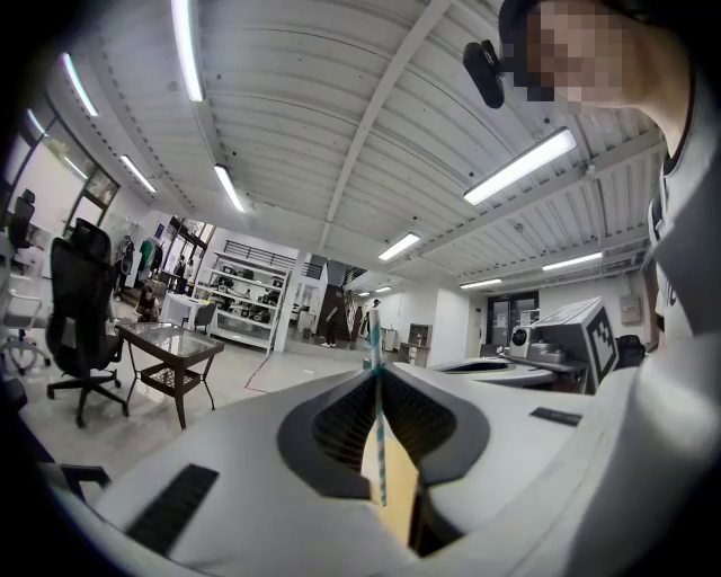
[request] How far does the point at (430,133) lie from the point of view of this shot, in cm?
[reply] 121.7cm.
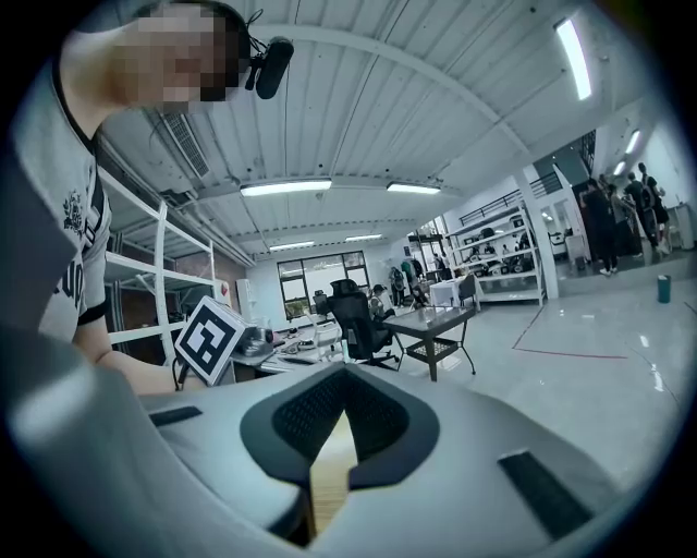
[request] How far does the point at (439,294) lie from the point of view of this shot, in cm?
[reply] 279.4cm.
